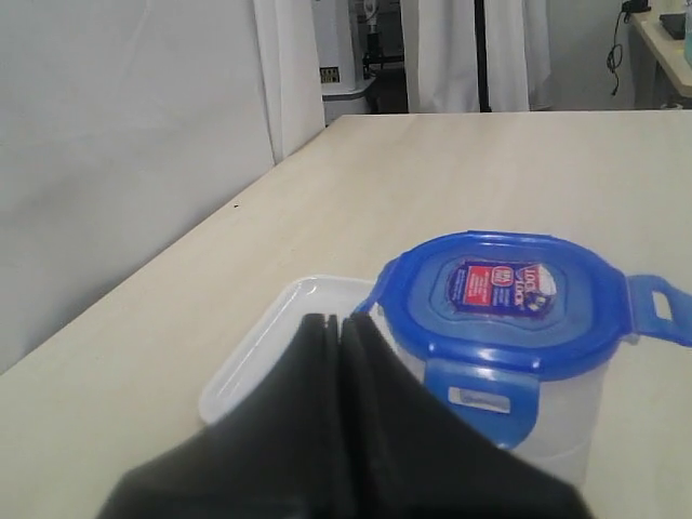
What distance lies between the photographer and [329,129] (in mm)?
967

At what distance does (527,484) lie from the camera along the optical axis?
57 mm

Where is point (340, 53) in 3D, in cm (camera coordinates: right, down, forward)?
(-1.9, -93.5, 274.1)

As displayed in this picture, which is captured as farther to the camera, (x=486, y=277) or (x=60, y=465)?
(x=60, y=465)

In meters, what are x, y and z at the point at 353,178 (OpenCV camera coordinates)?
(0.013, -0.079, 0.740)

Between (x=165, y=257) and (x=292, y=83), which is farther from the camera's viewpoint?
(x=292, y=83)

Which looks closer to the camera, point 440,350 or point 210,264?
point 440,350

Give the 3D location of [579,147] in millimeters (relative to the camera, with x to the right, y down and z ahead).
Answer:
(319, -119, 727)

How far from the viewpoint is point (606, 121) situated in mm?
799

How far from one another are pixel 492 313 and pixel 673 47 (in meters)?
1.530

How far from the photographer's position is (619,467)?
29.9 centimetres

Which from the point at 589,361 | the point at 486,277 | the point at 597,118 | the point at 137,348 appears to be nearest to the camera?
the point at 589,361

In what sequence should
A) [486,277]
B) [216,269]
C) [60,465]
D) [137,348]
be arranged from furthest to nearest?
[216,269]
[137,348]
[60,465]
[486,277]

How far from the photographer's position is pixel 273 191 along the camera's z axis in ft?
2.414

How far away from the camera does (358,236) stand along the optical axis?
1.921 feet

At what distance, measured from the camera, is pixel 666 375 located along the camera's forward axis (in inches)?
13.92

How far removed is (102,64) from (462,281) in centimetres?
49.9

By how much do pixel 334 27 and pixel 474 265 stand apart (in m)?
2.711

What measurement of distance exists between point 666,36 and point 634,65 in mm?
639

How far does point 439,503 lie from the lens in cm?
5.2

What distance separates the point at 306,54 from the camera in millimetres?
879

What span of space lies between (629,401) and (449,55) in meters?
0.823

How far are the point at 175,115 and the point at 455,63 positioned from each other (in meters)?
0.609
